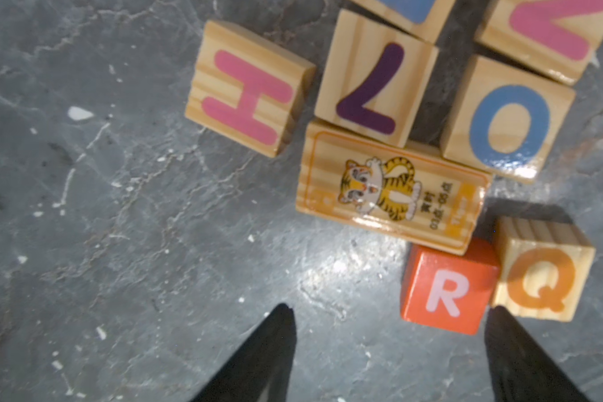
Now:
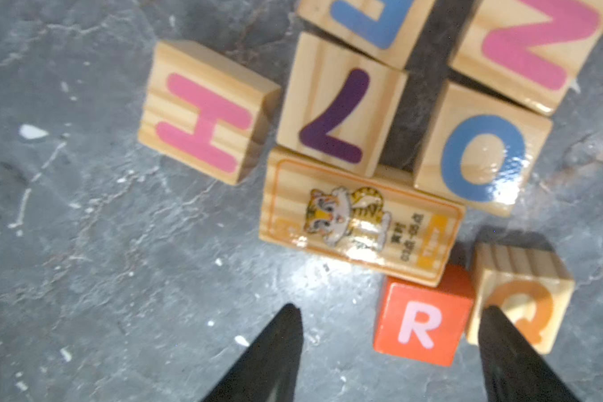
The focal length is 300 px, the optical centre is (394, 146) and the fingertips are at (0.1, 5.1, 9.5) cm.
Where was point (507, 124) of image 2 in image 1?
[533, 94]
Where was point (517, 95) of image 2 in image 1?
[542, 67]
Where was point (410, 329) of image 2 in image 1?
[438, 298]
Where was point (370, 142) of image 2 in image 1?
[403, 113]
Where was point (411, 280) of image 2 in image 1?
[440, 248]
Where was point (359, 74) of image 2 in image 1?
[394, 48]
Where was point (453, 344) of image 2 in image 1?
[479, 313]
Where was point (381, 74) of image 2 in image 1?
[415, 47]
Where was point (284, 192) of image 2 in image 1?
[321, 163]
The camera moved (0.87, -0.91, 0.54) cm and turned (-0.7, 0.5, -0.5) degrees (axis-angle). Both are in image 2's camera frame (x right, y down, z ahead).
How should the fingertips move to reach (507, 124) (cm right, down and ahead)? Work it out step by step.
In image 1: (533, 94)
Lens distortion: small
Without the rotation = (533, 94) rotated by (0.7, -0.5, 0.5) degrees = (531, 92)
Parallax in y = 92 - 124 = -32 px
Pixels from centre = 92 - 146 = -54 px
Depth = (focal length * move down - pixels from centre * move ahead) / parallax = (300 * (-0.91) - (-54) * 0.54) / (-32) = (-273 - (-29.16)) / (-32) = -243.84 / (-32) = 7.6 cm
Right of the camera = (x - centre x) * depth / focal length = (507 - 394) * 7.6 / 300 = 2.9 cm
Down from the camera = (y - centre y) * depth / focal length = (124 - 146) * 7.6 / 300 = -0.6 cm
From the fingertips = (right, down, depth) - fingertips = (2.9, -0.6, 7.6) - (0.1, 5.1, 9.5) = (2.8, -5.7, -1.9) cm
If I closed now, would that point be between the fingertips? no
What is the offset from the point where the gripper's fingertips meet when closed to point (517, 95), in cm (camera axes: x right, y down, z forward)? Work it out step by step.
In image 1: (542, 67)
Lens distortion: small
Without the rotation = (542, 67) rotated by (0.7, -0.5, 0.5) degrees = (540, 65)
Parallax in y = 65 - 95 = -30 px
Pixels from centre = 65 - 146 = -81 px
Depth = (focal length * move down - pixels from centre * move ahead) / parallax = (300 * (-0.91) - (-81) * 0.54) / (-30) = (-273 - (-43.74)) / (-30) = -229.26 / (-30) = 7.6 cm
Right of the camera = (x - centre x) * depth / focal length = (517 - 394) * 7.6 / 300 = 3.1 cm
Down from the camera = (y - centre y) * depth / focal length = (95 - 146) * 7.6 / 300 = -1.3 cm
From the fingertips = (right, down, depth) - fingertips = (3.1, -1.3, 7.6) - (0.1, 5.1, 9.5) = (3.0, -6.4, -1.9) cm
If I closed now, would that point be between the fingertips? no
